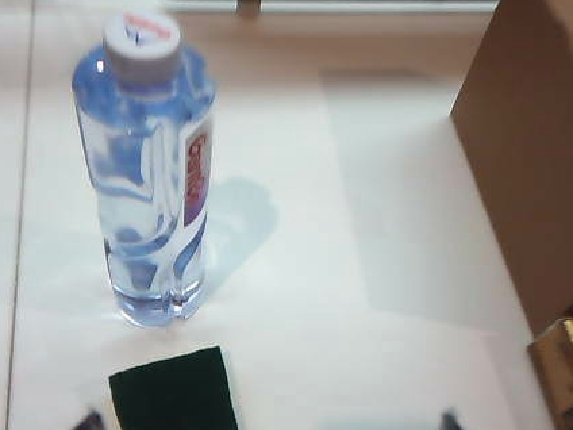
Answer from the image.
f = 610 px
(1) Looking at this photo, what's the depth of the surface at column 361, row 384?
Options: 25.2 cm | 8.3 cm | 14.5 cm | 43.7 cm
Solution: 43.7 cm
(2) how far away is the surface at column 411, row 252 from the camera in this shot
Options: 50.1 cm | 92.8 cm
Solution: 50.1 cm
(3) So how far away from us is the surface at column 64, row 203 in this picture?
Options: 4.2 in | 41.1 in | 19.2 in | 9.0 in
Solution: 19.2 in
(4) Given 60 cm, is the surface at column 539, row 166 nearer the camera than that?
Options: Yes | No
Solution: Yes
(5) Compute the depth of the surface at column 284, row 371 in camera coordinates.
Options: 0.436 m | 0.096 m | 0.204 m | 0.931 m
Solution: 0.436 m
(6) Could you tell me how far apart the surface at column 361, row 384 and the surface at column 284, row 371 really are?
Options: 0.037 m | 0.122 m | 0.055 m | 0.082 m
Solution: 0.055 m
